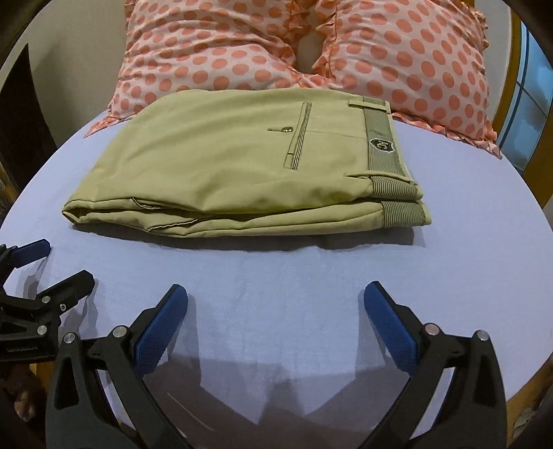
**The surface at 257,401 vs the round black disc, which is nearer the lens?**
no round black disc visible

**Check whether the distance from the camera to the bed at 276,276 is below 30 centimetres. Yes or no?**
yes

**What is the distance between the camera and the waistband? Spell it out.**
eighteen centimetres

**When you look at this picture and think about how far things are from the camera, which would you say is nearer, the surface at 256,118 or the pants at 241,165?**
the pants at 241,165

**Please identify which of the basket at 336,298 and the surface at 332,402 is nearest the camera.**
not in this picture

